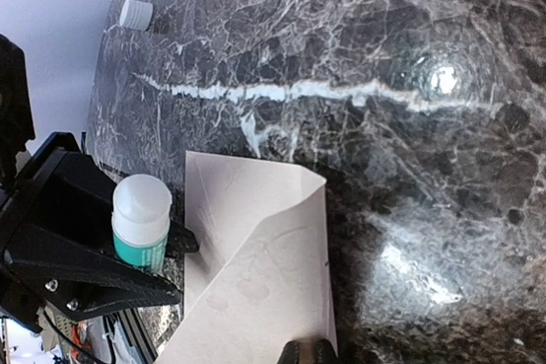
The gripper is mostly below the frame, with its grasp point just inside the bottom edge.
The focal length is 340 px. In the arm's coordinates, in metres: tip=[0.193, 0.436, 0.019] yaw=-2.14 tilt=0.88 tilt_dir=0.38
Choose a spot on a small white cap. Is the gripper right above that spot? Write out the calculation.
Small white cap: at (135, 12)
Spot straight below the gripper: (324, 345)
Error right in the picture ≈ -0.180 m
Error up in the picture ≈ 0.189 m
Picture right, in the arm's axes = (cos(yaw), sin(yaw)) = (cos(-2.14), sin(-2.14)) = (-0.539, -0.842)
Picture up, in the arm's axes = (-sin(yaw), cos(yaw)) = (0.842, -0.539)
Move = error right * picture right + error up * picture up = -0.180 * (-0.539, -0.842) + 0.189 * (0.842, -0.539) = (0.256, 0.050) m
Goal = tip + move = (0.193, 0.436) + (0.256, 0.050) = (0.449, 0.486) m
Distance to move = sqrt(0.256^2 + 0.050^2) = 0.261 m
Lined up (within 0.02 m)? 0.261 >= 0.02, so no
